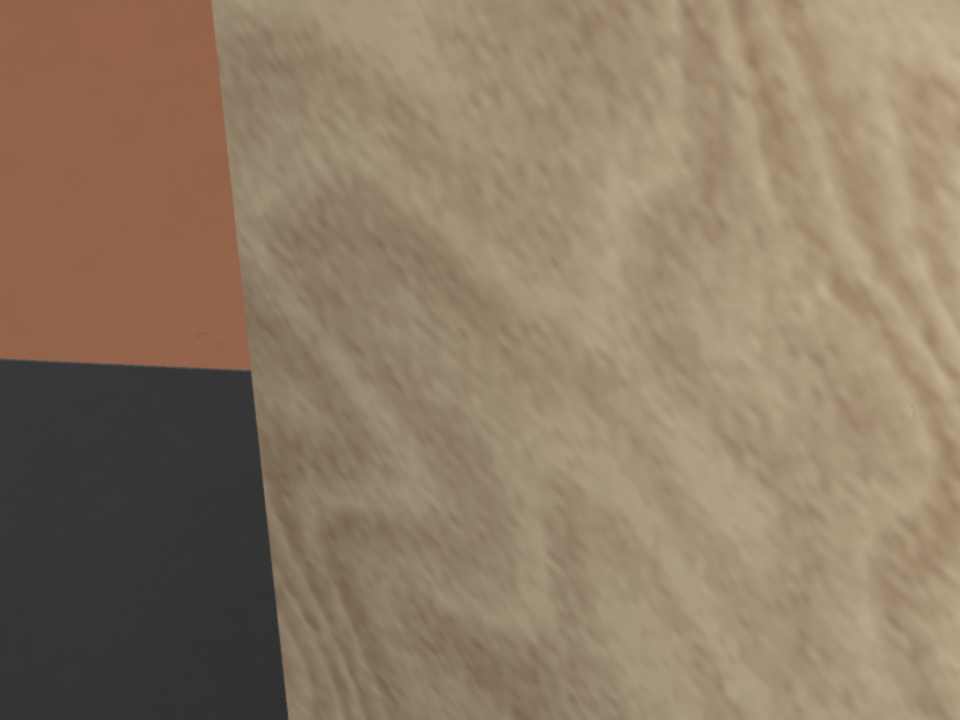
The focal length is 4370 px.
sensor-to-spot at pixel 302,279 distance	23.2 inches
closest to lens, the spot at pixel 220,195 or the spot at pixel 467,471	the spot at pixel 467,471
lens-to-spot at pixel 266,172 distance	22.8 inches
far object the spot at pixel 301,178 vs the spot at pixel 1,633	the spot at pixel 1,633
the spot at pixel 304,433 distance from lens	24.4 inches
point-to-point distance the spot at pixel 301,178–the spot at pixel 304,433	2.3 inches
